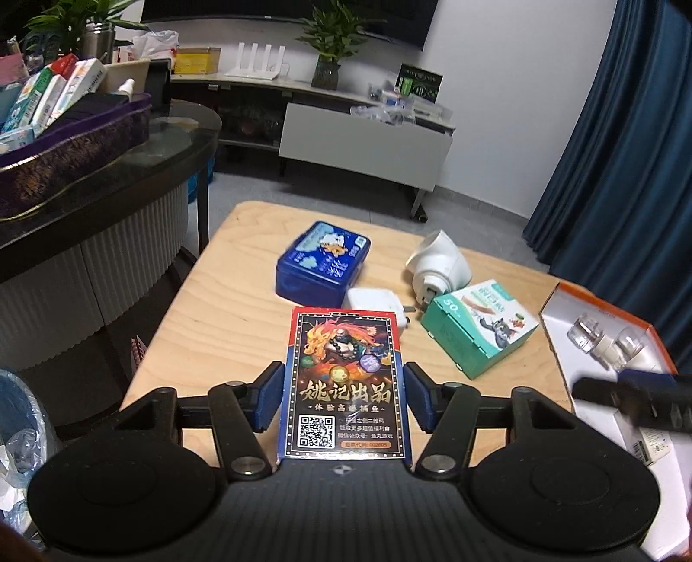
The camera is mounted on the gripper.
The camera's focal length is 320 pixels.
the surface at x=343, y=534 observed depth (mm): 42
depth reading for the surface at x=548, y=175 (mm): 1461
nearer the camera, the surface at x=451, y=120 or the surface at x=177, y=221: surface at x=177, y=221
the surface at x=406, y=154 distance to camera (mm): 1074
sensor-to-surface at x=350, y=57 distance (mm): 1199
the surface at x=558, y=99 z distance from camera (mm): 1153
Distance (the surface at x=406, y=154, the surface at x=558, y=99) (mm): 1021
